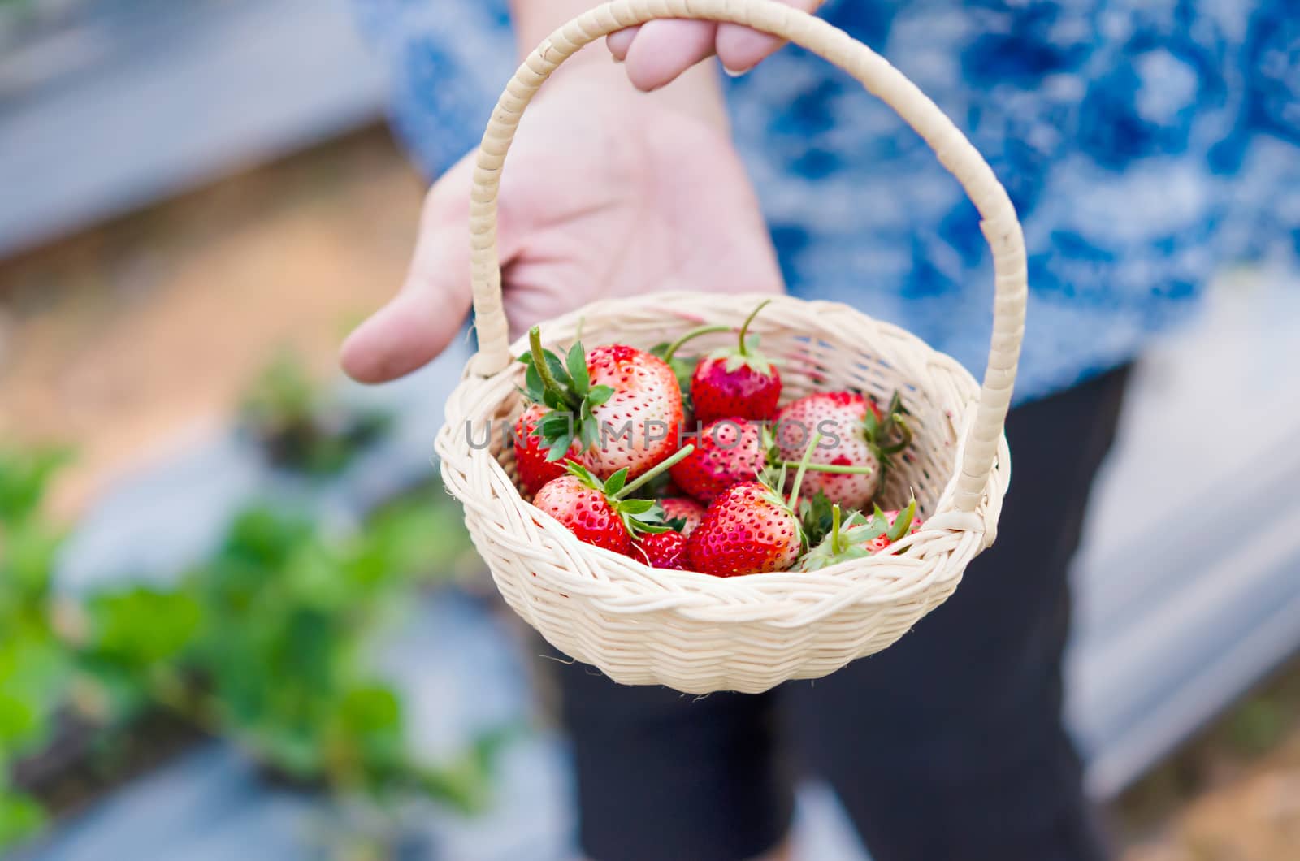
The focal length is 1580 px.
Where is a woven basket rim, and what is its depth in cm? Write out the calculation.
Pixel: (710, 586)
Edges: (441, 458), (987, 536)
Span in pixels = √((987 - 441)² + (536 - 458)²) = 552 px
Real span ≈ 16.5 cm
Distance = focal length × real span / span in pixels = 1580 × 16.5 / 552 = 47.2 cm
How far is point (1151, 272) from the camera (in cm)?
63.6
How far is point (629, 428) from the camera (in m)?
0.534
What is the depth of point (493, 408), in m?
0.545
